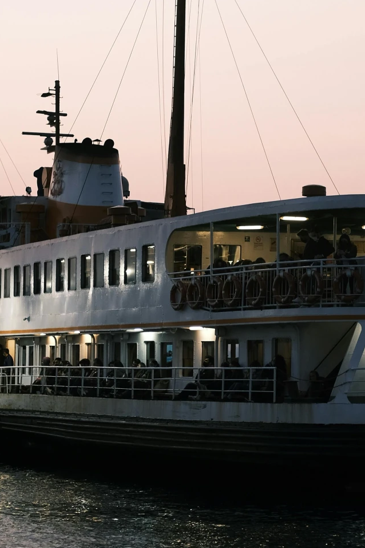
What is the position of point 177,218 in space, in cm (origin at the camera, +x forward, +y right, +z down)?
(3328, -13, -149)

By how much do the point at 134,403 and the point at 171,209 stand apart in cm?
748

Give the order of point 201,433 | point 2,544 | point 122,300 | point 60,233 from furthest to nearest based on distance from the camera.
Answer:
point 60,233 > point 122,300 > point 201,433 > point 2,544

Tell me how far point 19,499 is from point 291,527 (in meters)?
8.70

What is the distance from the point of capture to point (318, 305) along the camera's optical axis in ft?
93.6

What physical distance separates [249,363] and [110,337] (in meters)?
7.60

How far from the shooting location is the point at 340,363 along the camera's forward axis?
29360mm

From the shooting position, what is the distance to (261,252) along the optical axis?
34226 mm

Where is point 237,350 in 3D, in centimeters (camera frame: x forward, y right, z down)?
(3229, 145, 201)

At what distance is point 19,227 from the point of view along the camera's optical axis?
49.5 m

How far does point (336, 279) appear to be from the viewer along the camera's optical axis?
28.2 m

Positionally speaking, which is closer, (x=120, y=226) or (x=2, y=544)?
(x=2, y=544)

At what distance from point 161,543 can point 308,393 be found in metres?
6.24

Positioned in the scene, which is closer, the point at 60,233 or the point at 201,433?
the point at 201,433

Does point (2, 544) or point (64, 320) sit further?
point (64, 320)

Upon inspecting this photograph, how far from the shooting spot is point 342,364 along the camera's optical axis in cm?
2855

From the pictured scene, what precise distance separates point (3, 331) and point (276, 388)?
18432 mm

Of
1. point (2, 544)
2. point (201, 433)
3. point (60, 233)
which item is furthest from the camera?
point (60, 233)

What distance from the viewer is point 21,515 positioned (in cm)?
2895

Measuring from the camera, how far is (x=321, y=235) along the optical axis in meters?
32.4

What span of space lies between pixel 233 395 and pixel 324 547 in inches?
307

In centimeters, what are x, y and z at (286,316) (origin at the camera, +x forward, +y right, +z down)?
(2900, 245, 102)

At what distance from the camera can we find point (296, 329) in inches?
1186
